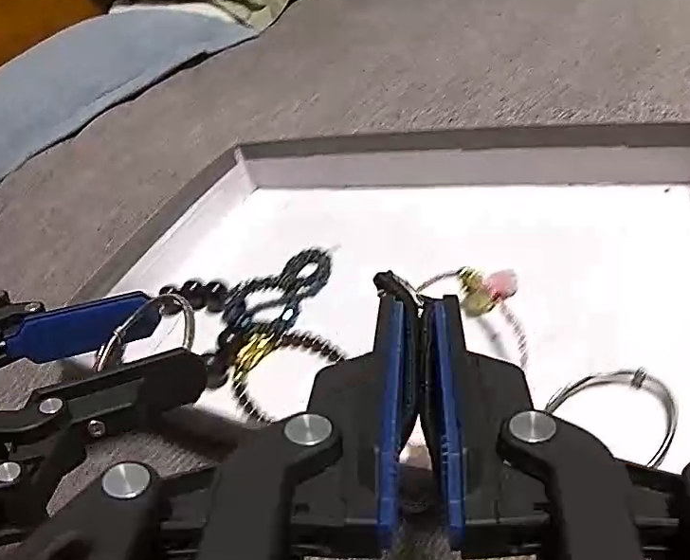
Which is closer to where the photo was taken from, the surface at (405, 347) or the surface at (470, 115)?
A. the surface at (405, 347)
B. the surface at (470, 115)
A
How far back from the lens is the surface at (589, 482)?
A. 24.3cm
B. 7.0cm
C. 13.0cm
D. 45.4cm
B
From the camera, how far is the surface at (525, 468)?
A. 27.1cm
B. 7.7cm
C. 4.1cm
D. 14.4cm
B
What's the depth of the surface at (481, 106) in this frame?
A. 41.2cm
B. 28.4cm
A
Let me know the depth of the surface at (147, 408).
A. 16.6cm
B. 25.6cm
A
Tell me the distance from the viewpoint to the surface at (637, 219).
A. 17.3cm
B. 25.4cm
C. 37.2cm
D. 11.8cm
B
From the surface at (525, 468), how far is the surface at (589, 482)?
1.0cm
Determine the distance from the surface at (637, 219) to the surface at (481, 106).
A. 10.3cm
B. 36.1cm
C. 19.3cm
C
